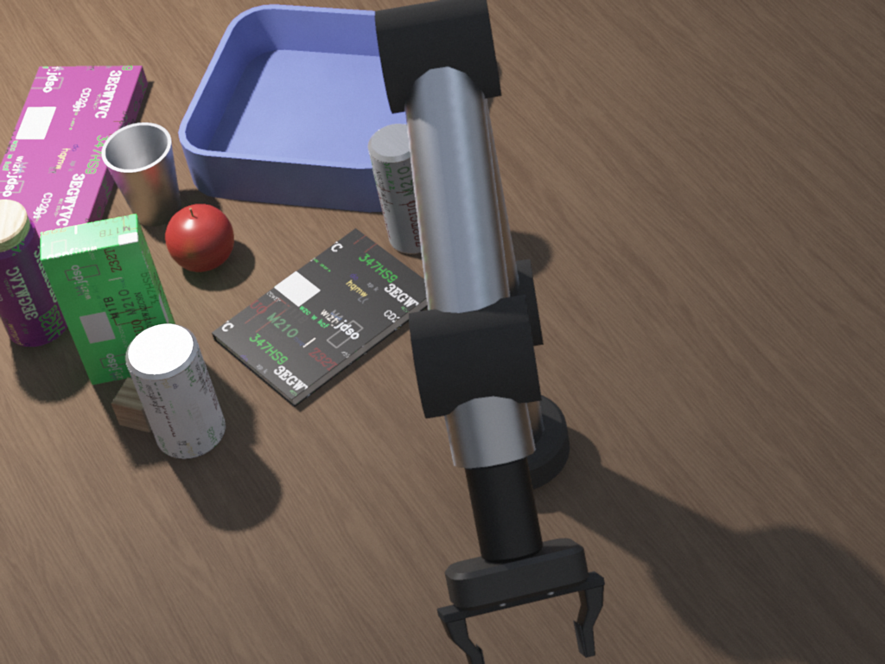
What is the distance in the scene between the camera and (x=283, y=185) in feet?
7.161

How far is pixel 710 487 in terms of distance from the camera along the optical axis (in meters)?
1.890

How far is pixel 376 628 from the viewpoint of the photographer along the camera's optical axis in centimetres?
184.3

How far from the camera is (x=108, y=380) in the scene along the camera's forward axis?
2074 millimetres

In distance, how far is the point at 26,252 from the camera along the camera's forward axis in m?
2.031

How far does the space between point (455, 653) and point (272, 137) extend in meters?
0.686

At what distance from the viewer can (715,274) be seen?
2.056 metres

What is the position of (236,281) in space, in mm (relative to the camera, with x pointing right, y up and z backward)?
(-205, 50, -2141)

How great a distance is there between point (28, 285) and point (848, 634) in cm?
83.5

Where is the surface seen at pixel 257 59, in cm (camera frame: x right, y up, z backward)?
(-20.2, 29.9, -235.8)

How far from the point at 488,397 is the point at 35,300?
772 mm

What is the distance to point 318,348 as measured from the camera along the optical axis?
6.722 ft

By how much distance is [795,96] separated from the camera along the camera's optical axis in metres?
2.202

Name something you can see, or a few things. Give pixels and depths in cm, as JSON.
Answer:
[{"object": "bin", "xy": [290, 110], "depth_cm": 229.4}, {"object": "book", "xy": [323, 316], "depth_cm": 207.5}]

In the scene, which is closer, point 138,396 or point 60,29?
point 138,396

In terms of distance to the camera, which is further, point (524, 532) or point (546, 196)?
point (546, 196)

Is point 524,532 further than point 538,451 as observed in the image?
No

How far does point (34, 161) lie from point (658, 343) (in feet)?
2.315
